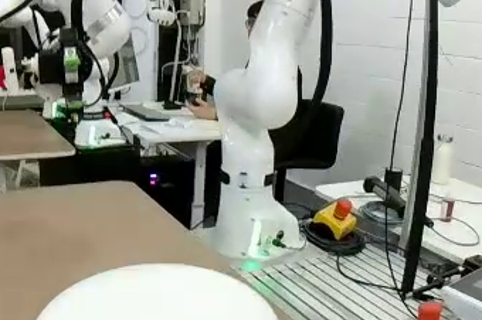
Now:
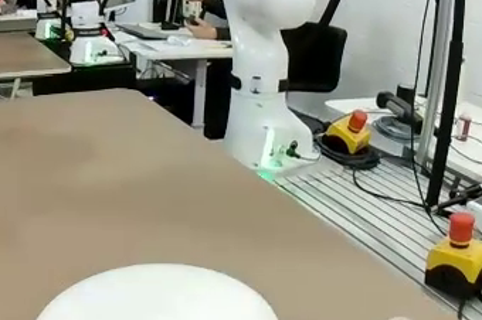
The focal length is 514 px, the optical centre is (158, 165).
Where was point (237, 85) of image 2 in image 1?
[226, 180]
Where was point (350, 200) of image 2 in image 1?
[333, 287]
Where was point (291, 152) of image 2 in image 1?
[277, 241]
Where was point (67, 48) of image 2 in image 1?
[72, 130]
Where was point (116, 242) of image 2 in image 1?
out of view
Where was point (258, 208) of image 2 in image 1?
hidden
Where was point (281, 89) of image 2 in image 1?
[267, 183]
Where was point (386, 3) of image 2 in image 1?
[383, 78]
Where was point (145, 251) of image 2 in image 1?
out of view
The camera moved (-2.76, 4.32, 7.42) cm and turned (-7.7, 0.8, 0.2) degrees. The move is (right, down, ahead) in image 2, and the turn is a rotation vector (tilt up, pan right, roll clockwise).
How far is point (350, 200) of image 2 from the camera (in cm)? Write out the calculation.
Match in image 1: (333, 287)
Lens distortion: too large to triangulate
Depth ≈ 90.7 cm
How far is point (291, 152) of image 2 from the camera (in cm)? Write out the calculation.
Match in image 1: (277, 241)
Lens distortion: small
Corrected for the turn = (277, 241) rotated by (7.7, -0.8, -0.2) degrees = (268, 171)
Shift in x = 268 − 291 = -23 px
Pixels from centre = 268 − 158 = 110 px
Depth = (focal length × move right − pixels from centre × move ahead) ÷ shift = (514 × (-2.76) − 110 × 7.42) ÷ (-23) = (-1418.64 − 816.2) ÷ (-23) = -2234.84 ÷ (-23) = 97.2 cm
